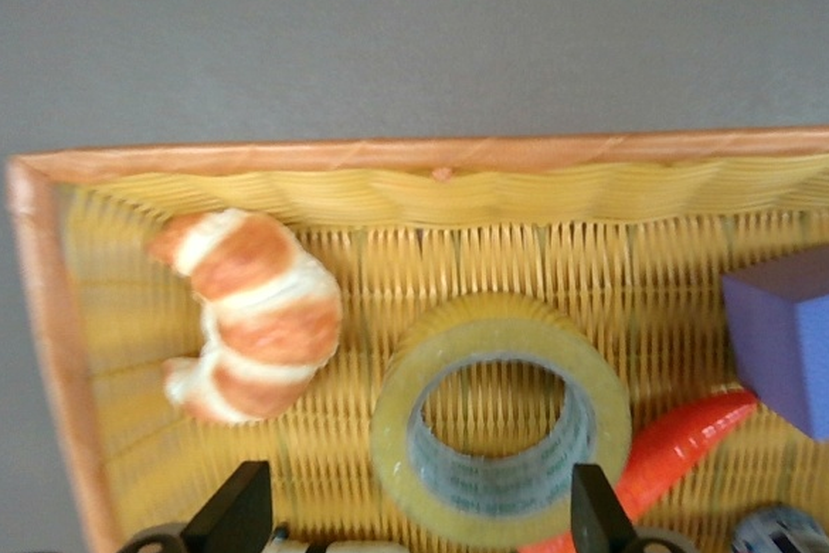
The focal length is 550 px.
forward distance from the jaw tips along the approach axis to the tape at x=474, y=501:
8.7 cm
fingertip approach distance the croissant:
6.2 cm
the purple block in-plane end effector correction:
right by 14.8 cm, then up by 4.9 cm
